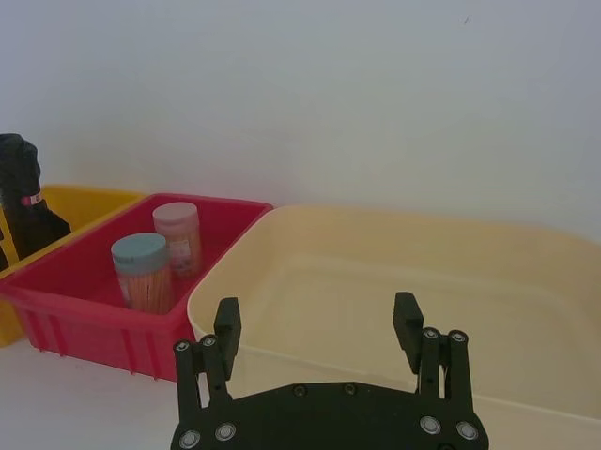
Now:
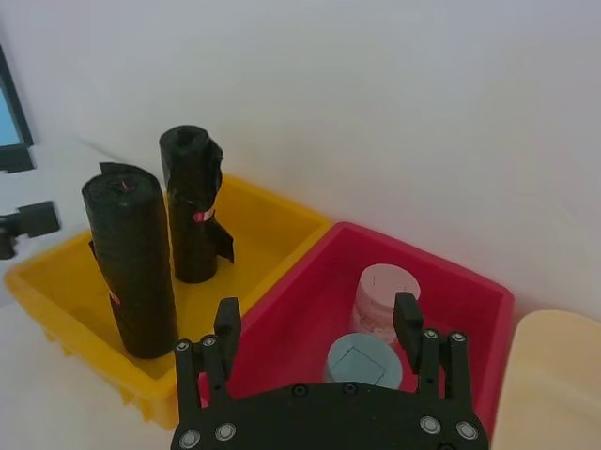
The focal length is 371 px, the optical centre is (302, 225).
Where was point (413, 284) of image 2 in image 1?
[191, 208]
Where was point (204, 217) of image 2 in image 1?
[31, 202]
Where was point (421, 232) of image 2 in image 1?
[210, 185]
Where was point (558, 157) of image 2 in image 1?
[258, 105]
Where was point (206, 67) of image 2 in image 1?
[28, 103]
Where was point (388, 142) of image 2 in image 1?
[167, 125]
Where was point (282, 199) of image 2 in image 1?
[109, 190]
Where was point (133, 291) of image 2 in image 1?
out of view
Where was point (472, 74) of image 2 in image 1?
[195, 66]
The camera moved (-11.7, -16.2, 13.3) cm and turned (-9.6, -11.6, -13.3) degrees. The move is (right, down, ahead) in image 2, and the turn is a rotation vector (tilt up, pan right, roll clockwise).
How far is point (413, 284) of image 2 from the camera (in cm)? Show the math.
Match in image 1: (191, 208)
Lens distortion: small
Corrected for the turn = (191, 208) rotated by (9.6, 11.6, 13.3) degrees = (281, 130)
Parallax in y = 130 − 284 = -154 px
Pixels from centre = 130 − 225 = -95 px
Depth = (focal length × move down − pixels from centre × move ahead) ÷ parallax = (371 × (-16.2) − (-95) × 13.3) ÷ (-154) = (-6010.2 − (-1263.5)) ÷ (-154) = -4746.7 ÷ (-154) = 30.8 cm
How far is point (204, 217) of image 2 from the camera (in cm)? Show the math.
Match in image 1: (31, 202)
Lens distortion: small
Corrected for the turn = (31, 202) rotated by (9.6, 11.6, 13.3) degrees = (143, 96)
Parallax in y = 96 − 217 = -121 px
Pixels from centre = 96 − 225 = -129 px
Depth = (focal length × move down − pixels from centre × move ahead) ÷ parallax = (371 × (-16.2) − (-129) × 13.3) ÷ (-121) = (-6010.2 − (-1715.7)) ÷ (-121) = -4294.5 ÷ (-121) = 35.5 cm
